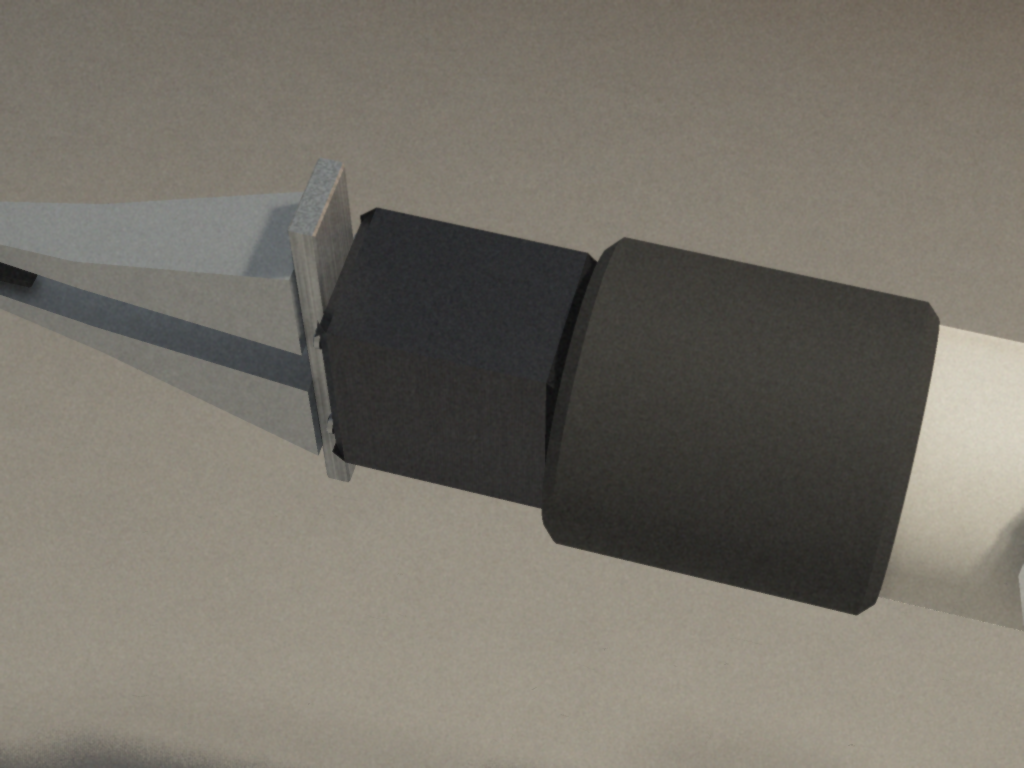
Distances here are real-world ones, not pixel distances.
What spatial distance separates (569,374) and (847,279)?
93.5 centimetres

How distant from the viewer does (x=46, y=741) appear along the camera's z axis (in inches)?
27.38

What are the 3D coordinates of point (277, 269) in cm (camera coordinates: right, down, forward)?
(-4.9, -2.4, 41.2)

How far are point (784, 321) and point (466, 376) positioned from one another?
6.7 centimetres

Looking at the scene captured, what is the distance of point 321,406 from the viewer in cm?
45.2

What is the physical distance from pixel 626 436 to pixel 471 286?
4.8 cm

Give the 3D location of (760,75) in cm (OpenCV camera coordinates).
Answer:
(25.8, -32.0, 204.9)

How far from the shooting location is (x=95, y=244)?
17.11 inches

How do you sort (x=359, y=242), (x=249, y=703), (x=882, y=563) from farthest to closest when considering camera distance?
(x=249, y=703), (x=359, y=242), (x=882, y=563)

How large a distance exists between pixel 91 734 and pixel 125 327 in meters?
0.290

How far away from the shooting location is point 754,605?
82.4cm

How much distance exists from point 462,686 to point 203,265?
0.358 m

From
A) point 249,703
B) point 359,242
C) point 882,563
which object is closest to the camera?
point 882,563

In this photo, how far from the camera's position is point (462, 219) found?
4.681ft

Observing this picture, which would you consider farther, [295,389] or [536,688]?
[536,688]

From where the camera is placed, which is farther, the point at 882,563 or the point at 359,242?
the point at 359,242

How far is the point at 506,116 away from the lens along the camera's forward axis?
179.4 cm

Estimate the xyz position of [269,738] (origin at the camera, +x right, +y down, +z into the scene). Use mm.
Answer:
(-86, 126, 703)

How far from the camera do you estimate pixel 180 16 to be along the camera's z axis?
228.4 cm

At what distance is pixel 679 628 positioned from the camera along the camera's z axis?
0.800 m

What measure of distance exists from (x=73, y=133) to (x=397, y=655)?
0.997 m

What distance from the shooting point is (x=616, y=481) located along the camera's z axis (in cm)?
40.3
